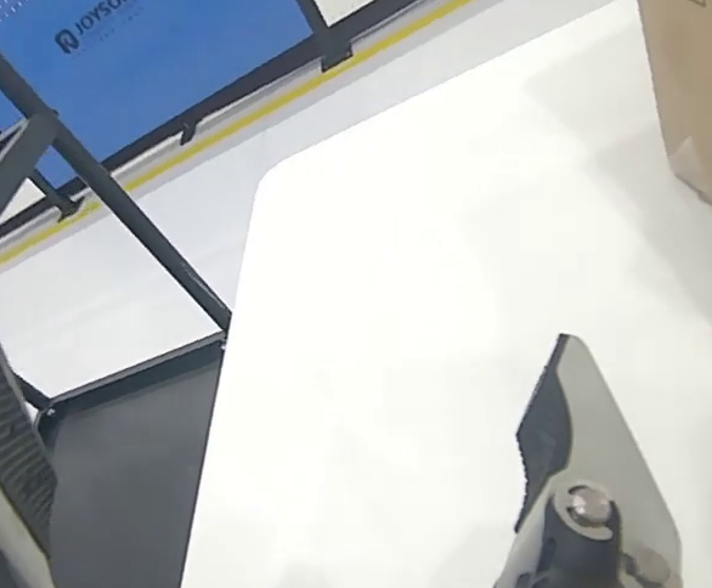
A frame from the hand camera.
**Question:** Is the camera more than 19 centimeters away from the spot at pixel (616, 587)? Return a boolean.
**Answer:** false

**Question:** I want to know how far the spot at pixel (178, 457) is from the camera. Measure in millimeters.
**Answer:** It's about 623 millimeters away.

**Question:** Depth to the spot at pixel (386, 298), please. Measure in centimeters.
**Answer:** Roughly 34.6 centimeters.

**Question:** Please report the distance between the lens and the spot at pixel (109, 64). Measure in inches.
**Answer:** Its depth is about 89.1 inches.

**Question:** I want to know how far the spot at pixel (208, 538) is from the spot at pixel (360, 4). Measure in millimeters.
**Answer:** About 2301 millimeters apart.

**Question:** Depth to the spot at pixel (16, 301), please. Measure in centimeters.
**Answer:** Depth: 216.6 centimeters.

